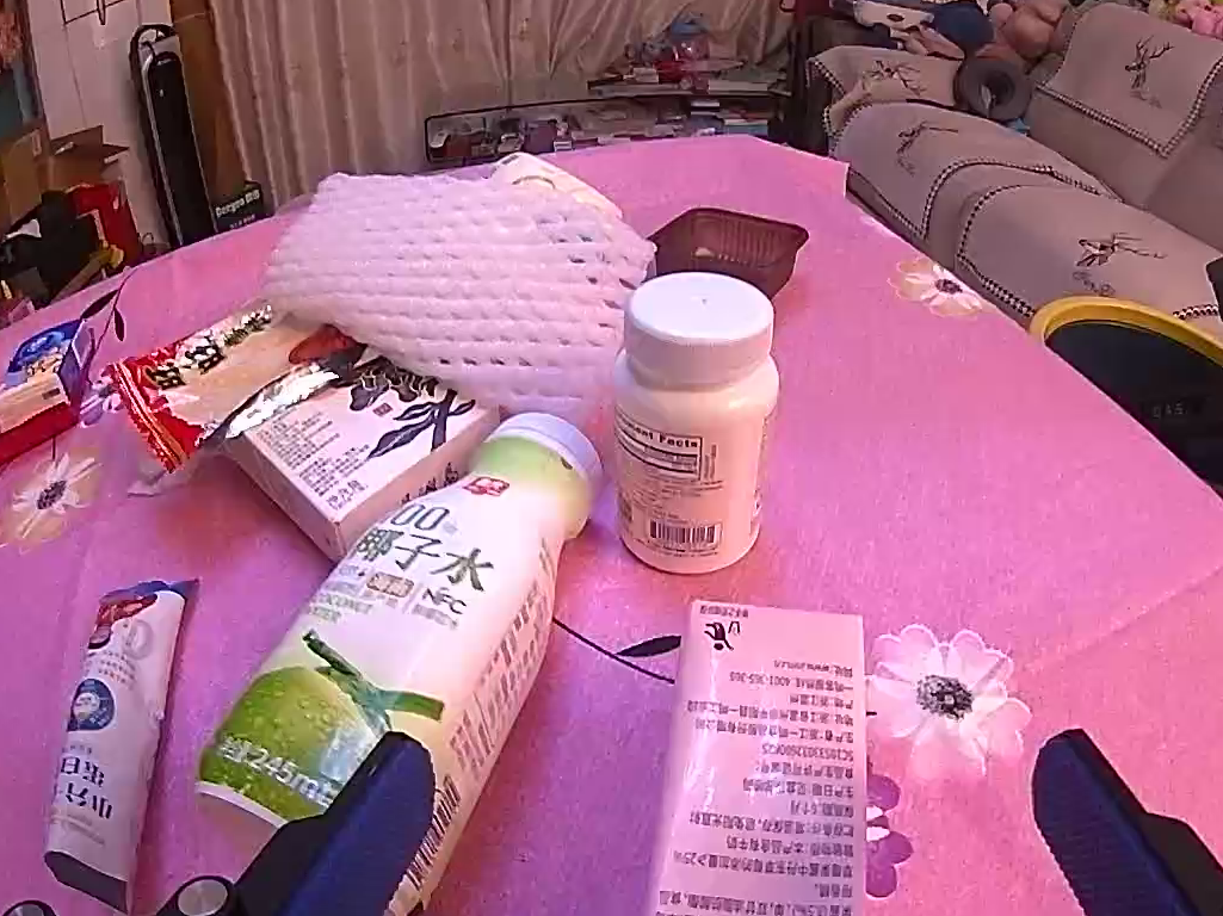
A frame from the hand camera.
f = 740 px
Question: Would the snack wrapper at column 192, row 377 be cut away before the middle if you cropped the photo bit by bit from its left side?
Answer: Yes.

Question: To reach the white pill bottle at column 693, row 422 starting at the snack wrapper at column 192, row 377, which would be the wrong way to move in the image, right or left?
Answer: Left.

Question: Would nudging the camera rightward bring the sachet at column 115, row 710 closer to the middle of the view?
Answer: No.

